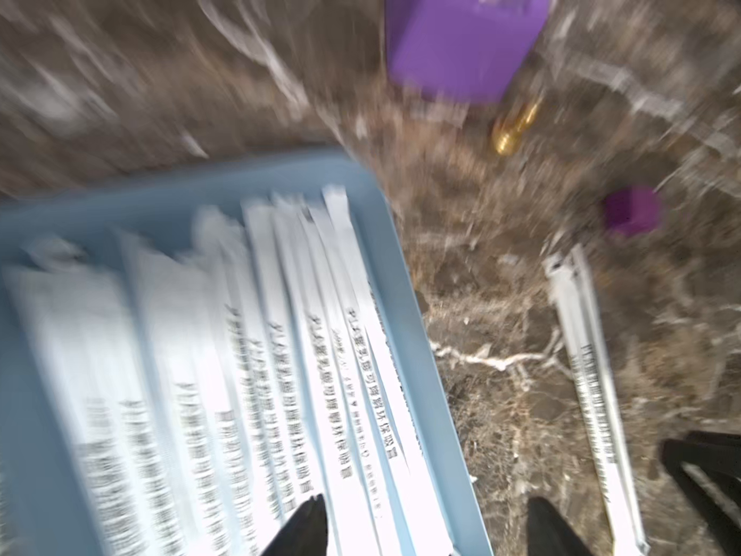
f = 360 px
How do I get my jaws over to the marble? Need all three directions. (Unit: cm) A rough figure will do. left 18, up 10 and forward 15
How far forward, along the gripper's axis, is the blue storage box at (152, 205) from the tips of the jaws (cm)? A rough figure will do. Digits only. 12
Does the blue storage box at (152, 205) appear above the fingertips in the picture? Yes
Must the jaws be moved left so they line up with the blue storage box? Yes
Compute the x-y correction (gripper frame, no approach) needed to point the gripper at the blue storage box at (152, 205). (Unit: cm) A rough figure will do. left 13 and up 5
